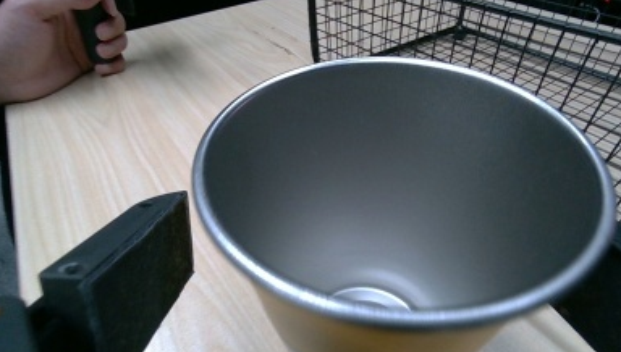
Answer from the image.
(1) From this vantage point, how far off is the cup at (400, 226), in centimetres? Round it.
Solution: That's 13 cm.
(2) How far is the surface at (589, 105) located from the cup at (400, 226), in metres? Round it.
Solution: Looks like 0.24 m.
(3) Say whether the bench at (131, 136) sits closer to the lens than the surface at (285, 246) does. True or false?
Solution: false
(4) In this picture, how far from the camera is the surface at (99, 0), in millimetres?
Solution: 316 mm from the camera.
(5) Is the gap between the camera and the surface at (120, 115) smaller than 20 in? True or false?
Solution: true
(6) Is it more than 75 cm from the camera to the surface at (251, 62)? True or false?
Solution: false
